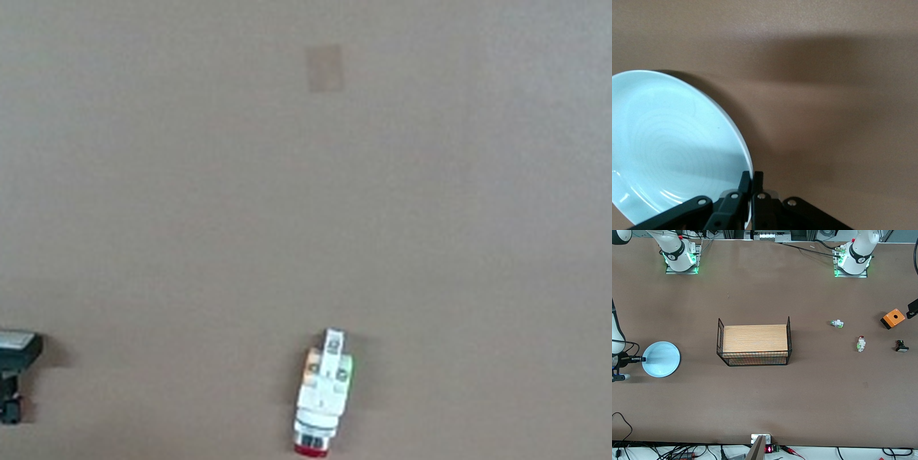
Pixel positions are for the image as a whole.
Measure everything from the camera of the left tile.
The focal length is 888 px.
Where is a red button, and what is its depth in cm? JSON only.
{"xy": [325, 396], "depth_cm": 57.0}
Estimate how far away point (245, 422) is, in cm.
60.6
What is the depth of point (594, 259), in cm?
59.4
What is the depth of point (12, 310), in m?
0.59
